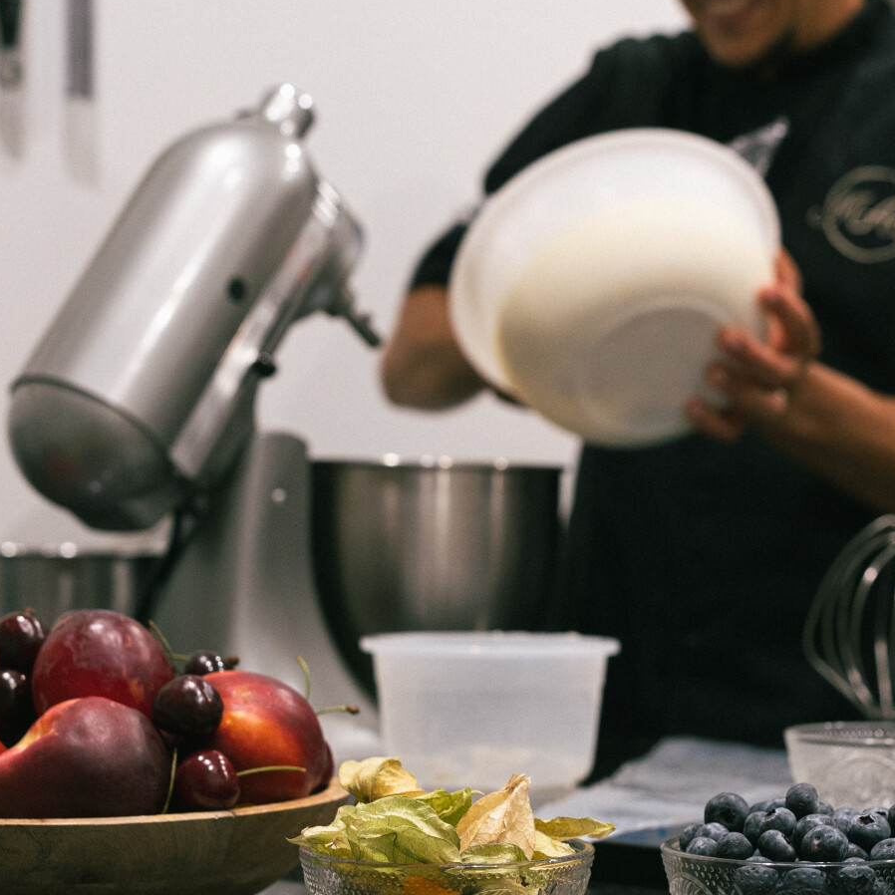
3D dist the wooden fruit bowl near 48,864 to the stand mixer near 199,383: 0.58 m
the glass bowl with physalis near 444,887 / the white plastic mixing bowl near 613,278 distance: 0.67 m
distance camera to the white plastic mixing bowl near 613,278: 1.99 m
closer: the glass bowl with physalis near 444,887 or the spot at 748,359: the glass bowl with physalis near 444,887
the wooden fruit bowl near 48,864 depth: 1.46 m
less depth (the spot at 873,85 vs the spot at 333,622): the spot at 333,622
